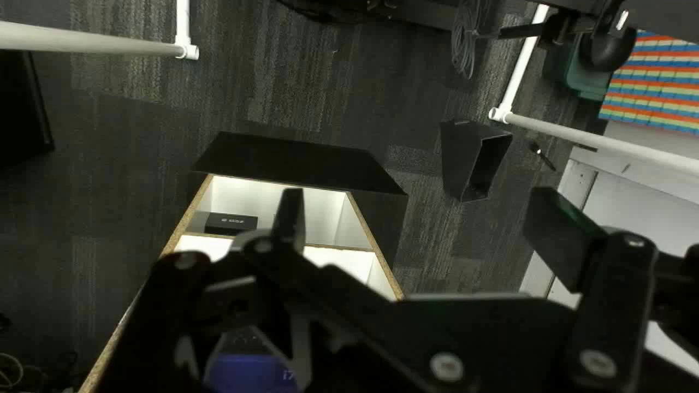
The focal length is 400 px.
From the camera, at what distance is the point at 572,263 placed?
0.423ft

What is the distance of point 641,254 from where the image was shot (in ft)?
0.343

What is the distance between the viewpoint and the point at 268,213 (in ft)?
3.077

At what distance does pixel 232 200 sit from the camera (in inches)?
36.18

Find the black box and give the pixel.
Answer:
[231,224]

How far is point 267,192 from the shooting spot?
3.042 ft
